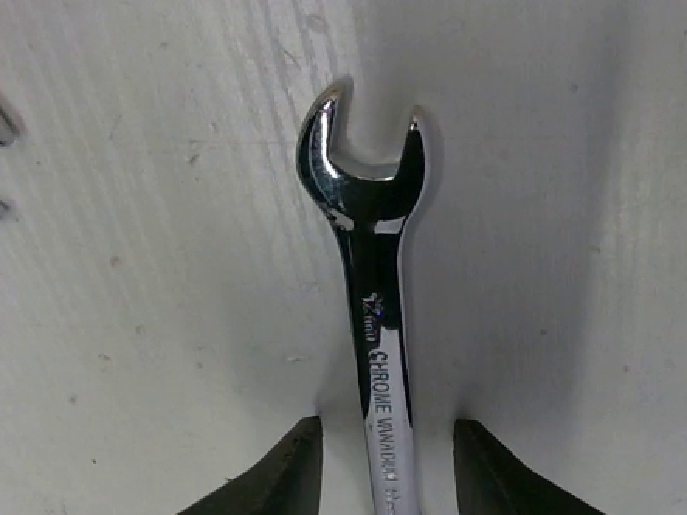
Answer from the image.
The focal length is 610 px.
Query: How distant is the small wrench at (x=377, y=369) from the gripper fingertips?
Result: My estimate: 2 cm.
